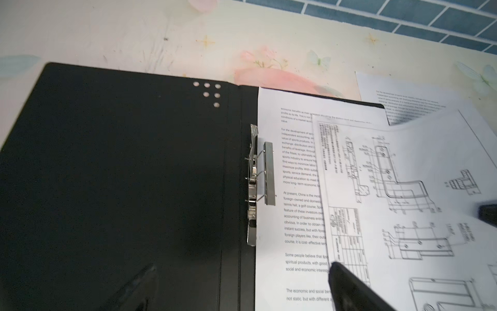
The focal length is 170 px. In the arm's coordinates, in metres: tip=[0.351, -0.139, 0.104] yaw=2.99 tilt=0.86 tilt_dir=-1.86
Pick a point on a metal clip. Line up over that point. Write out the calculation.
Metal clip: at (267, 174)
Where the gripper would land: (225, 257)
Offset right in the image ≈ 0.043 m
Offset up in the image ≈ 0.079 m
Image right, in the arm's axes = (cos(yaw), sin(yaw)) = (cos(2.99), sin(2.99)) = (-0.989, 0.151)
Image up, in the arm's axes = (-sin(yaw), cos(yaw)) = (-0.151, -0.989)
Move = offset right · image right + offset up · image up = 0.043 · (-0.989, 0.151) + 0.079 · (-0.151, -0.989) = (-0.054, -0.072) m
Goal = tip + move = (0.351, -0.139) + (-0.054, -0.072) = (0.297, -0.211) m
Length of the move = √((-0.054)² + (-0.072)²) = 0.090 m
Already lined up (within 0.02 m)? 0.090 ≥ 0.02, so no
